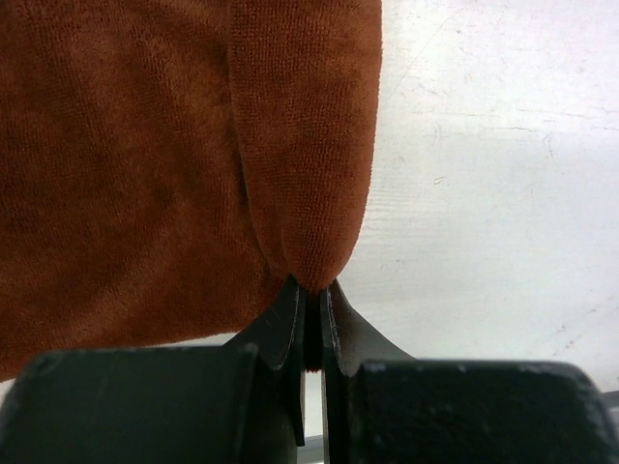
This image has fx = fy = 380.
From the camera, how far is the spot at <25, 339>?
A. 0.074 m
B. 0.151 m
B
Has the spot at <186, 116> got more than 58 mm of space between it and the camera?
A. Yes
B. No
A
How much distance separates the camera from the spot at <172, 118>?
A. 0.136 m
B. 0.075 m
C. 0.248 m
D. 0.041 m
A
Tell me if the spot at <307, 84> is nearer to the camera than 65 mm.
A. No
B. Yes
A
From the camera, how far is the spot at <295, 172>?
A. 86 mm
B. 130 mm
B
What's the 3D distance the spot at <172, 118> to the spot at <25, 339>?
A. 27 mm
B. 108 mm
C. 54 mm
B
